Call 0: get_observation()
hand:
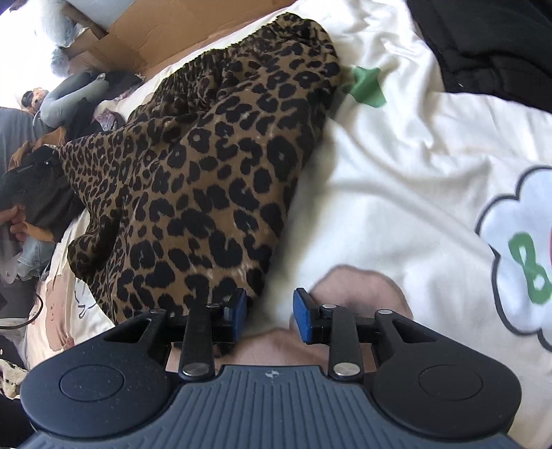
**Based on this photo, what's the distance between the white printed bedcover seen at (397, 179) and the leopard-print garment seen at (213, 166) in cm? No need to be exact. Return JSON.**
{"value_cm": 13}

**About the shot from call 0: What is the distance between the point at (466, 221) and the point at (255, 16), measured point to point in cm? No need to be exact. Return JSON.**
{"value_cm": 55}

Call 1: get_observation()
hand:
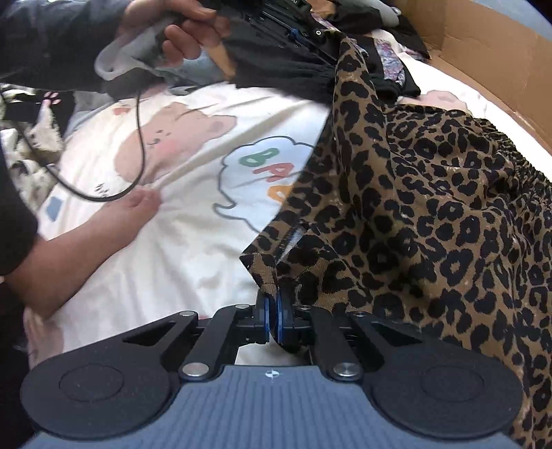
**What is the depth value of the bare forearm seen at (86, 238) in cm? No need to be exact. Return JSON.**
{"value_cm": 27}

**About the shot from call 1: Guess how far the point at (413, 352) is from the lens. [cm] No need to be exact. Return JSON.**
{"value_cm": 6}

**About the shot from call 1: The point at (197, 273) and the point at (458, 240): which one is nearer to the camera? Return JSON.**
{"value": "point at (458, 240)"}

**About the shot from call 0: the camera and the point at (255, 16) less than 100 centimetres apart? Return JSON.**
{"value": true}

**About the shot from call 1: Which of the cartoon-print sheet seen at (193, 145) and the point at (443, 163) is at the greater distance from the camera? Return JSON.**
{"value": "cartoon-print sheet seen at (193, 145)"}

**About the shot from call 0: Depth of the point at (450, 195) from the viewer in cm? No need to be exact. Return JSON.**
{"value_cm": 13}

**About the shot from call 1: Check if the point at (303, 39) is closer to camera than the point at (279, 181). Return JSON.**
{"value": true}

